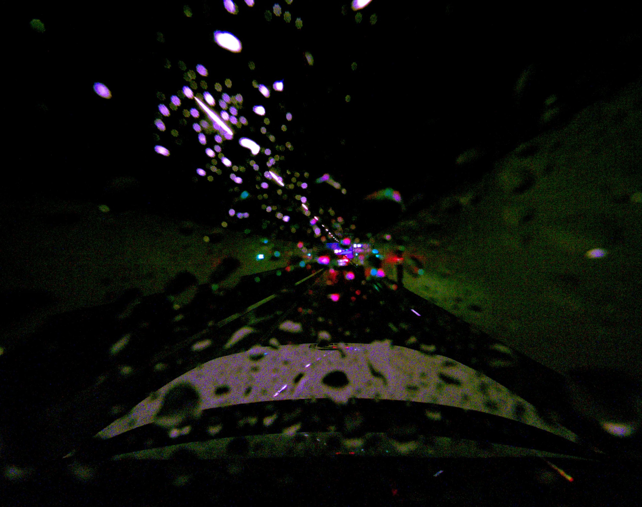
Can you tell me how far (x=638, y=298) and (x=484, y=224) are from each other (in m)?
2.38

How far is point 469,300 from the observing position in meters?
5.00

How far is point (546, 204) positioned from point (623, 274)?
1.11m

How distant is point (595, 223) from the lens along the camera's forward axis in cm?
248

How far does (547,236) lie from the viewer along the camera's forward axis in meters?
3.03

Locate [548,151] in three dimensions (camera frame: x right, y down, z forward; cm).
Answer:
(279, -124, 300)

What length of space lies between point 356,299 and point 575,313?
571 cm

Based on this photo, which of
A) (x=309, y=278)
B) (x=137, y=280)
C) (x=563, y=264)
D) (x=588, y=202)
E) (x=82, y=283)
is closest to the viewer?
(x=588, y=202)

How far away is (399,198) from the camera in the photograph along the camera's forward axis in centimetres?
1096

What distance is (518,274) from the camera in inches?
140

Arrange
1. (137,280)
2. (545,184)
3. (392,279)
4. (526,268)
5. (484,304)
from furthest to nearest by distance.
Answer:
(392,279), (137,280), (484,304), (526,268), (545,184)

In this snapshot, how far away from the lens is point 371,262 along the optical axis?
76.0 feet

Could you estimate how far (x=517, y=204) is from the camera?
351 centimetres

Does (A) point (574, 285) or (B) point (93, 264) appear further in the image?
(B) point (93, 264)

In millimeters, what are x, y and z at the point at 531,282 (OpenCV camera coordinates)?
(2861, 423, 3339)

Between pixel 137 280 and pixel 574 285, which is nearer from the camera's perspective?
pixel 574 285

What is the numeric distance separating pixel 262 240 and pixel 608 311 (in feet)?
65.4

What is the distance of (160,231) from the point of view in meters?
9.53

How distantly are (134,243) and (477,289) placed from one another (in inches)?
406

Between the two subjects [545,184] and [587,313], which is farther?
[545,184]

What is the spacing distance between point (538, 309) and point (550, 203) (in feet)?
4.49

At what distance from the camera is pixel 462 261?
17.2ft

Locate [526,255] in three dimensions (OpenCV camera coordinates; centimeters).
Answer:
(285, 4, 341)
